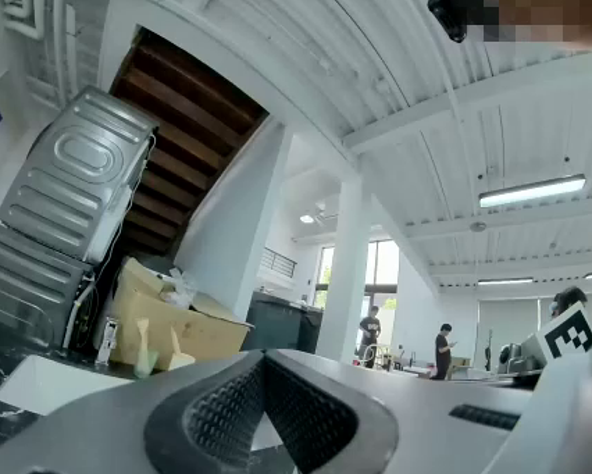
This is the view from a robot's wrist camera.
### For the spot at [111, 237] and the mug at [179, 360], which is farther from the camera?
the spot at [111, 237]

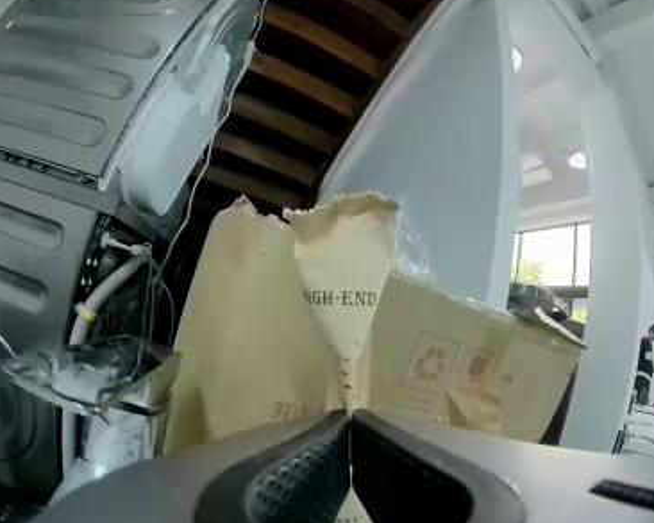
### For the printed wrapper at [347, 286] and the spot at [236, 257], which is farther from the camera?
the spot at [236, 257]

